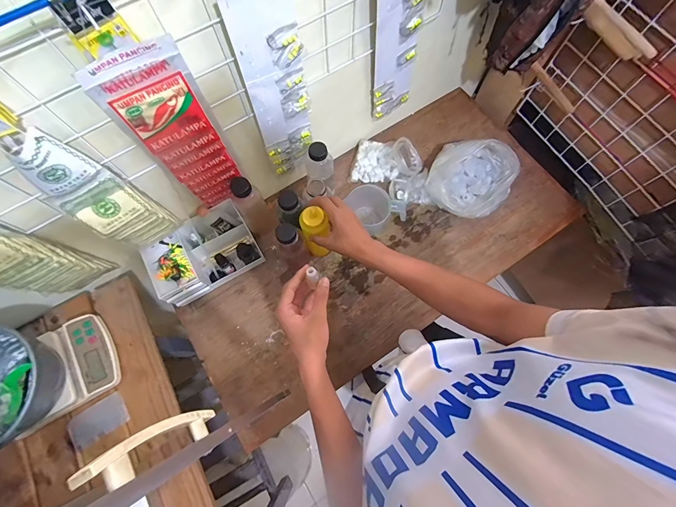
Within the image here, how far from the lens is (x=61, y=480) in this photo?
59.9 centimetres

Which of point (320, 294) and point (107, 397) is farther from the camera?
point (107, 397)

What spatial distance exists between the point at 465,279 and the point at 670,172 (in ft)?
1.798

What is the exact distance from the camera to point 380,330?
74.5 centimetres

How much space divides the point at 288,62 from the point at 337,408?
52.4 centimetres

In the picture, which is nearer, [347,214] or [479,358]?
[479,358]

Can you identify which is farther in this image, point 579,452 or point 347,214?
point 347,214

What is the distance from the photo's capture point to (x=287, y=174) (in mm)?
782

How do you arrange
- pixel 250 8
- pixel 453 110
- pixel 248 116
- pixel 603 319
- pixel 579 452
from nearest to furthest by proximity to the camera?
pixel 579 452
pixel 603 319
pixel 250 8
pixel 248 116
pixel 453 110

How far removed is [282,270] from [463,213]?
0.464 m

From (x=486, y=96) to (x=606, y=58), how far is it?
38.1cm

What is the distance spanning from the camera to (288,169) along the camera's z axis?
2.511 feet

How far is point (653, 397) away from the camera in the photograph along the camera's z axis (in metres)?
0.213

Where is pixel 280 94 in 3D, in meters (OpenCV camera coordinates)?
(-0.097, -0.271, 0.551)

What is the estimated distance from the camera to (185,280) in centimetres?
70.3

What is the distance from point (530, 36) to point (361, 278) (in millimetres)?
597

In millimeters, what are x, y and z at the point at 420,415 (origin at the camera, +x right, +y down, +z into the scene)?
(95, 188, 377)

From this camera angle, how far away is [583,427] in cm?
22.4

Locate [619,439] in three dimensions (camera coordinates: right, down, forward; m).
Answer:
(0.178, 0.118, 0.206)

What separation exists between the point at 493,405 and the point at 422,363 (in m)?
0.131

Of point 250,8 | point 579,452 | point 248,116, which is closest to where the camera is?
point 579,452

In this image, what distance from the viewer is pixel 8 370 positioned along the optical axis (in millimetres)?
604

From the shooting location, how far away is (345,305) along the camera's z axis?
768 millimetres
